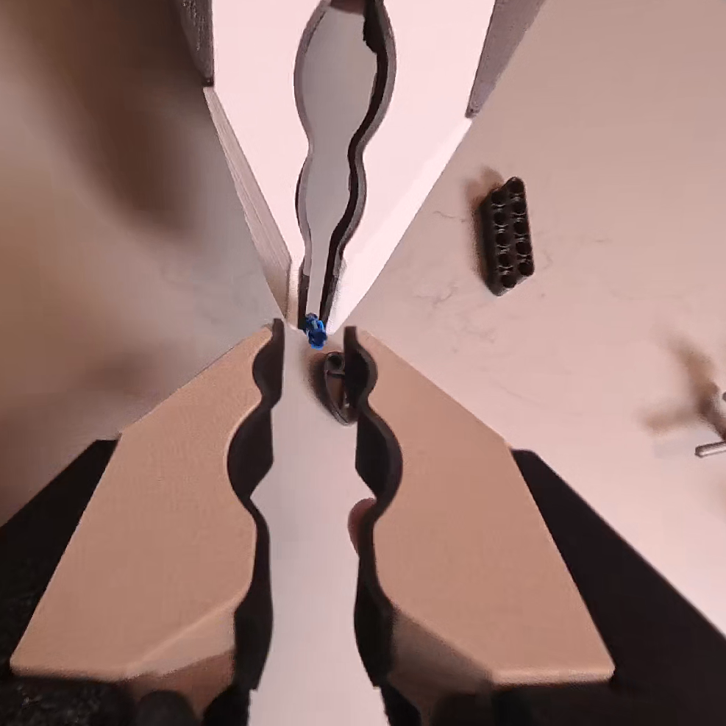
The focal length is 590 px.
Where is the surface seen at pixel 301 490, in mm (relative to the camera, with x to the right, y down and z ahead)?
(-21, 43, 195)

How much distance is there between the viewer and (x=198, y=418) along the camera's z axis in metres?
0.10

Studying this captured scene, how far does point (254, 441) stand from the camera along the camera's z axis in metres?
0.10

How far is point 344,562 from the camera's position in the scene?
193 mm

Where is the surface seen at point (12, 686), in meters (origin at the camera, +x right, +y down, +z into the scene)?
(-0.037, 0.034, 0.058)

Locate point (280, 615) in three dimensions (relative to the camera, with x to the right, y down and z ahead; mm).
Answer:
(-27, 82, 185)

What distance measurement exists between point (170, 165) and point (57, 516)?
16.2 centimetres

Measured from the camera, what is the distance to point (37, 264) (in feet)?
0.63

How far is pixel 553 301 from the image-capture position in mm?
232

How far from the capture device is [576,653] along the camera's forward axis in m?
0.07

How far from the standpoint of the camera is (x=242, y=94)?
0.13m

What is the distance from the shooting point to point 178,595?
0.07m

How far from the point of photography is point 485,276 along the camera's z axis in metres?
0.23
